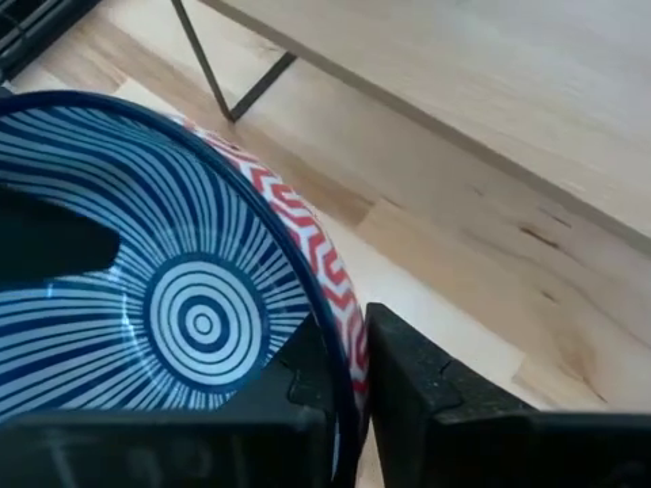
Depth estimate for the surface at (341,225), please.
about 34.6 cm
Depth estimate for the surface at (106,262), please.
about 13.3 cm
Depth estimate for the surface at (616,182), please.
about 18.0 cm
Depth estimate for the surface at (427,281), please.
about 32.3 cm
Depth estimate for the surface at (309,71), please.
about 40.2 cm
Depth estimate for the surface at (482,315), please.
about 30.9 cm
